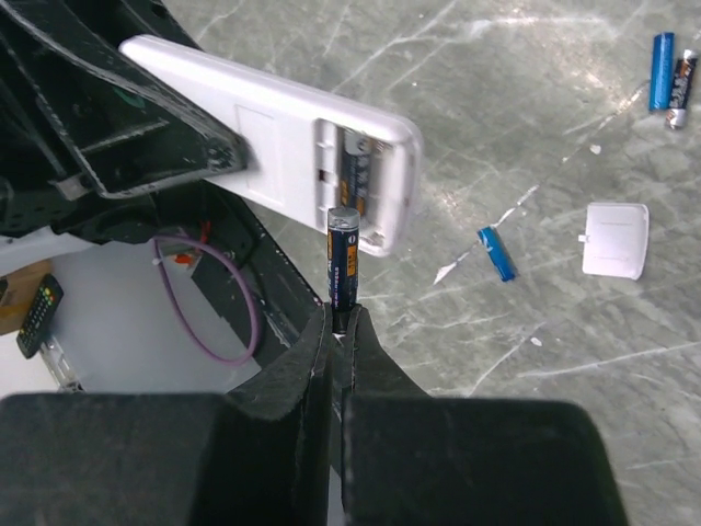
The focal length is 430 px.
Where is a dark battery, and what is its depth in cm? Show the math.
Location: (356, 152)
Endpoints: (340, 171), (369, 173)
Size in the image = √((369 - 340)² + (173 - 171)²) = 29 px
Physical size ≈ 1.0 cm
Distance = focal length · physical size / size in the image = 430 · 1.0 / 29 = 14.8 cm
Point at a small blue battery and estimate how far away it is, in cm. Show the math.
Location: (663, 44)
Endpoints: (659, 108), (665, 33)
Size in the image = √((665 - 659)² + (108 - 33)²) = 75 px
Physical size ≈ 4.2 cm
Distance = focal length · physical size / size in the image = 430 · 4.2 / 75 = 24.1 cm
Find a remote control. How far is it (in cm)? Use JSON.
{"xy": [33, 334], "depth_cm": 73.9}
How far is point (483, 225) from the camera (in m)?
0.330
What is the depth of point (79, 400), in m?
0.034
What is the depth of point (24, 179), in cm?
26.7
